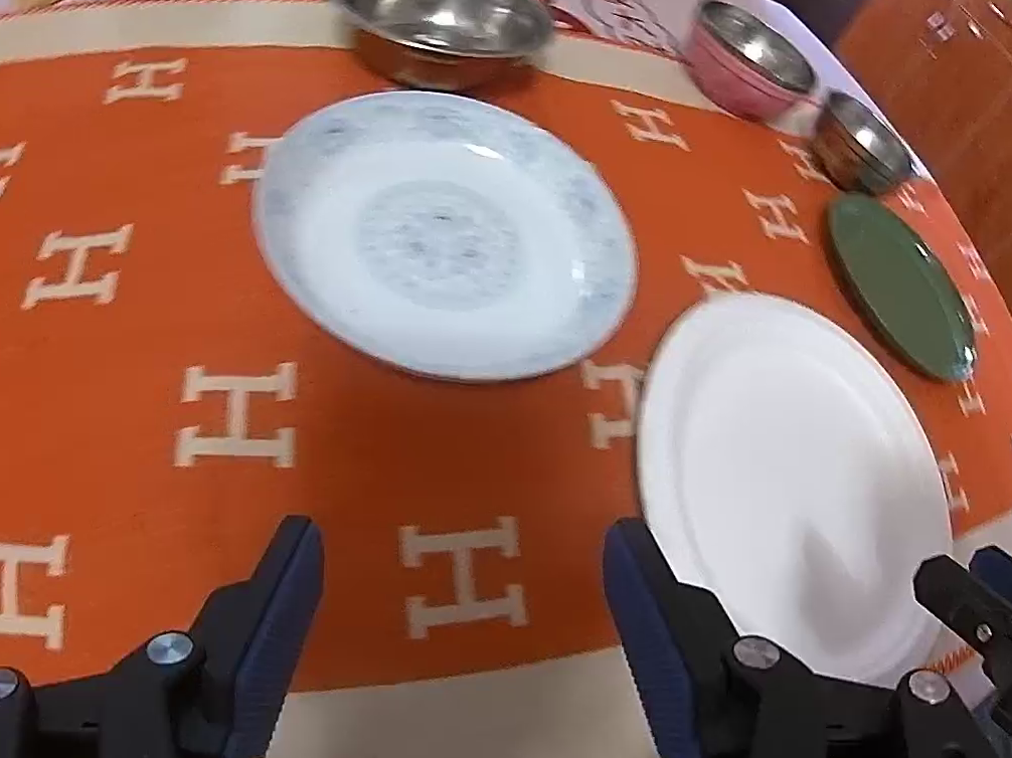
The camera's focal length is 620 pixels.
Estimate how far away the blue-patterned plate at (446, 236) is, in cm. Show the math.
Real size ≈ 18.0 cm
Opposite edges: (261, 170), (631, 304)
Size in the image = √((631 − 261)² + (304 − 170)²) = 394 px
Depth = focal length × real size ÷ size in the image = 620 × 18.0 ÷ 394 = 28.3 cm
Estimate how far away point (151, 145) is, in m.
0.293
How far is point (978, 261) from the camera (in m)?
0.503
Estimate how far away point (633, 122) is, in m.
0.408
